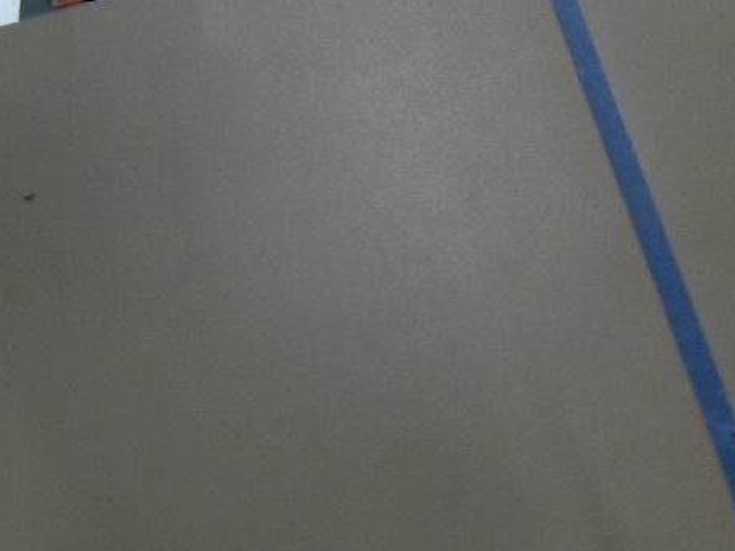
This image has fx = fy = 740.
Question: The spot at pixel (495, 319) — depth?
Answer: about 0.258 m

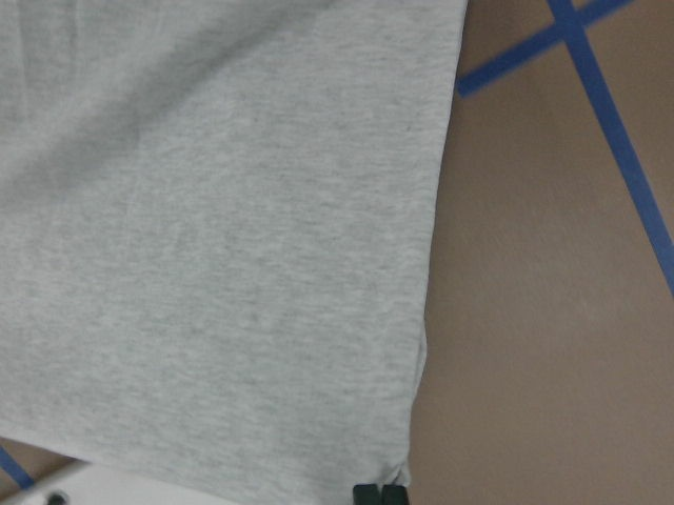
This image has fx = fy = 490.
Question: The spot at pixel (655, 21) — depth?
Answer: about 0.221 m

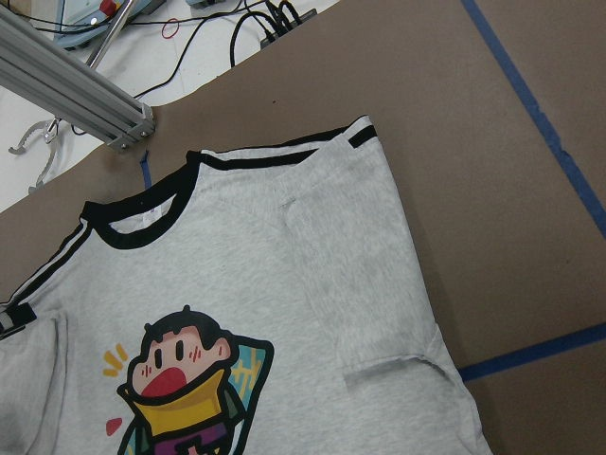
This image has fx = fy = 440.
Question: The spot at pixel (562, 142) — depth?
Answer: about 0.346 m

